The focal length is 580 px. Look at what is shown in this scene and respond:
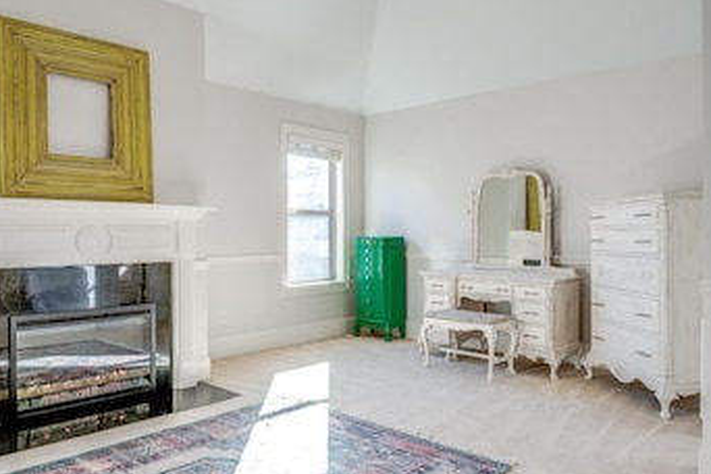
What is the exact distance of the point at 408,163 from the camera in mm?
6187

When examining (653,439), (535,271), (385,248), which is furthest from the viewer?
(385,248)

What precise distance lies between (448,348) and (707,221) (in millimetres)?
2703

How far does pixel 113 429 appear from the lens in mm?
3271

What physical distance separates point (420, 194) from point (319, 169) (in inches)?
44.0

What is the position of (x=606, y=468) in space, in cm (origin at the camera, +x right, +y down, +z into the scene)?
(121, 114, 293)

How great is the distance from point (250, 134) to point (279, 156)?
0.39 m

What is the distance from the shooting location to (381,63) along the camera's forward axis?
575 centimetres

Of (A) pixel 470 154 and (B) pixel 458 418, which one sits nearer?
(B) pixel 458 418

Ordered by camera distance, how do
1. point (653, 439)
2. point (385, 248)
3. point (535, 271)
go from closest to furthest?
point (653, 439) → point (535, 271) → point (385, 248)

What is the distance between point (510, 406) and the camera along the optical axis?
3.89 metres

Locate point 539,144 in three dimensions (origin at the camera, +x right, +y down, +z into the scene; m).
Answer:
(1.62, -0.83, 5.29)

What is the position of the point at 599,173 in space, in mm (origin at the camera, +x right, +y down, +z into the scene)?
(1998, -525, 4949)

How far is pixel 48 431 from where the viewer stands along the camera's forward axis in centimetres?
320

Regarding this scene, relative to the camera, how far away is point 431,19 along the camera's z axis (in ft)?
16.7

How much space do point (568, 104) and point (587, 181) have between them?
686mm

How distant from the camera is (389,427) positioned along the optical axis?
3.39 meters

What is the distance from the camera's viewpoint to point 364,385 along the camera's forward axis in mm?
4285

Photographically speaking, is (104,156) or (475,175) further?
(475,175)

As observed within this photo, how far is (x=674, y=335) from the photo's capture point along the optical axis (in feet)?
12.7

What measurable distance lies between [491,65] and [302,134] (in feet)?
6.27

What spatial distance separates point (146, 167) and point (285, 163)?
1961 millimetres

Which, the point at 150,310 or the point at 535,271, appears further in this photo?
the point at 535,271
